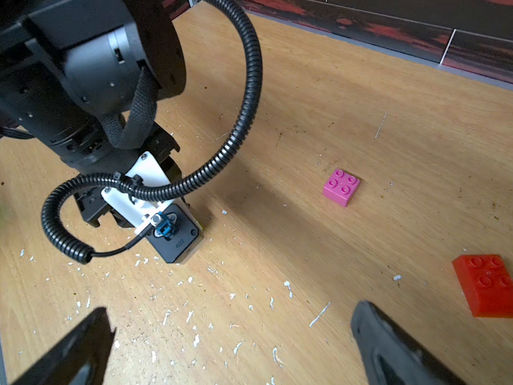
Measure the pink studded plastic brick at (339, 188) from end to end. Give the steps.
Real size: about 3.6 cm
Opposite edges: (332, 200), (348, 174)
Size in pixels = sqrt((348 - 332)^2 + (200 - 174)^2) = 31 px
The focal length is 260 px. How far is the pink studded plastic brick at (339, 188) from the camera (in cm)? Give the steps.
Depth = focal length * real size / size in pixels = 260 * 3.6 / 31 = 30.2 cm
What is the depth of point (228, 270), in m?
0.306
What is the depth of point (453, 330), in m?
0.229
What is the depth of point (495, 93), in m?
0.354
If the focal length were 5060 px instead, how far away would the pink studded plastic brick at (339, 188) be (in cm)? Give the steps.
Depth = focal length * real size / size in pixels = 5060 * 3.6 / 31 = 587.6 cm
